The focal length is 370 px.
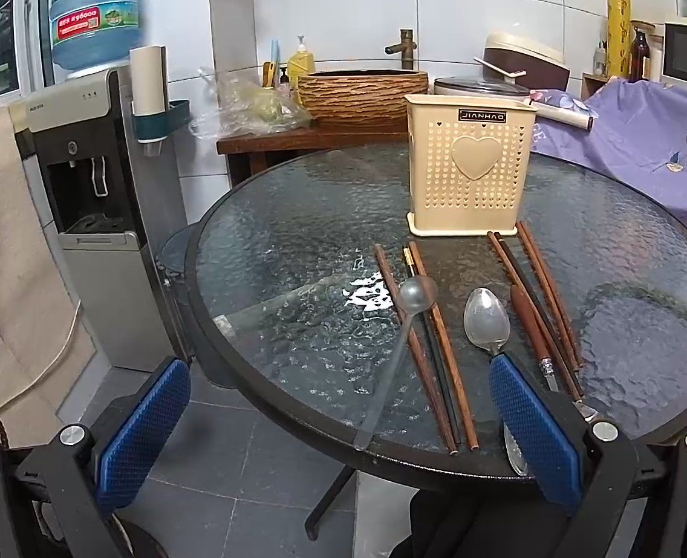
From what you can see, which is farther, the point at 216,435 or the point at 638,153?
the point at 216,435

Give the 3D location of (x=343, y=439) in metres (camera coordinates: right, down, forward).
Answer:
(0.000, 0.098, 0.212)

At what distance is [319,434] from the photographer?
0.219 m

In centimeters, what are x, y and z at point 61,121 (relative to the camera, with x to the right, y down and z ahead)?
(-68.7, -36.5, 64.6)

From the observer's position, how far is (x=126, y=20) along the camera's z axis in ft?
2.103

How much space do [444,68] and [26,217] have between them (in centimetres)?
143.8

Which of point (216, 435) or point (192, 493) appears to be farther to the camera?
point (216, 435)

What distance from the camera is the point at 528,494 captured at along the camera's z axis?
0.176 metres

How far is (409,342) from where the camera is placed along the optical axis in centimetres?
27.9

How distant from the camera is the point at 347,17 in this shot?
42.16 inches

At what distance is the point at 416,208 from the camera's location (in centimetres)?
40.7

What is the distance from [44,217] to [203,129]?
1.758 ft

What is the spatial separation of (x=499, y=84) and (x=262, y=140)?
26.11 inches

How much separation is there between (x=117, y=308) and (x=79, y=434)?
1.092 m

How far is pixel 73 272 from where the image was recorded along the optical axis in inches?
35.44

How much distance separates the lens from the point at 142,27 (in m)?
0.763

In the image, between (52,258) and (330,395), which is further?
(52,258)
